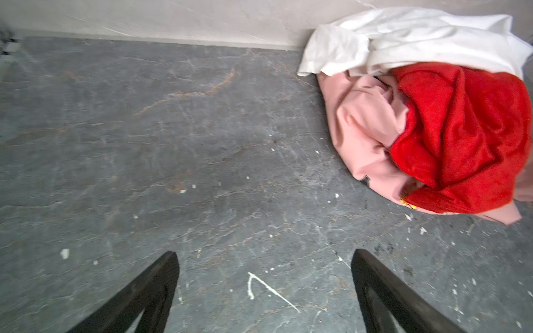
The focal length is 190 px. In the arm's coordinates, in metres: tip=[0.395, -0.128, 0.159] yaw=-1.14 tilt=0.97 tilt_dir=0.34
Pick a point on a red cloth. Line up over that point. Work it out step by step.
Red cloth: pixel (461, 147)
Spot straight below the gripper: (248, 266)
Offset right in the image ~ 0.242 m
Offset up in the image ~ 0.112 m
Image right, in the arm's axes = (cos(yaw), sin(yaw)) = (cos(-1.14), sin(-1.14)) = (0.418, -0.909)
Image up, in the arm's axes = (-sin(yaw), cos(yaw)) = (0.909, 0.418)
Move = offset right * image right + offset up * image up = 0.242 * (0.418, -0.909) + 0.112 * (0.909, 0.418) = (0.203, -0.173) m
New position = tip + move = (0.395, -0.128) + (0.203, -0.173) = (0.598, -0.301) m
Distance to move = sqrt(0.203**2 + (-0.173)**2) = 0.267 m
Lined up to begin with (within 0.02 m)? 0.267 >= 0.02, so no
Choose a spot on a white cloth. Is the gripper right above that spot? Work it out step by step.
White cloth: pixel (376, 40)
Spot straight below the gripper: (248, 266)
Offset right in the image ~ 0.184 m
Offset up in the image ~ 0.287 m
Image right, in the arm's axes = (cos(yaw), sin(yaw)) = (cos(-1.14), sin(-1.14)) = (0.418, -0.909)
Image up, in the arm's axes = (-sin(yaw), cos(yaw)) = (0.909, 0.418)
Move = offset right * image right + offset up * image up = 0.184 * (0.418, -0.909) + 0.287 * (0.909, 0.418) = (0.338, -0.047) m
New position = tip + move = (0.395, -0.128) + (0.338, -0.047) = (0.733, -0.175) m
Distance to move = sqrt(0.338**2 + (-0.047)**2) = 0.341 m
Lined up (within 0.02 m)? 0.341 >= 0.02, so no
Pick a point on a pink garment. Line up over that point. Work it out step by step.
Pink garment: pixel (365, 106)
Spot straight below the gripper: (248, 266)
Offset right in the image ~ 0.147 m
Offset up in the image ~ 0.176 m
Image right, in the arm's axes = (cos(yaw), sin(yaw)) = (cos(-1.14), sin(-1.14)) = (0.418, -0.909)
Image up, in the arm's axes = (-sin(yaw), cos(yaw)) = (0.909, 0.418)
Move = offset right * image right + offset up * image up = 0.147 * (0.418, -0.909) + 0.176 * (0.909, 0.418) = (0.221, -0.060) m
New position = tip + move = (0.395, -0.128) + (0.221, -0.060) = (0.616, -0.188) m
Distance to move = sqrt(0.221**2 + (-0.060)**2) = 0.229 m
Lined up to begin with (within 0.02 m)? 0.229 >= 0.02, so no
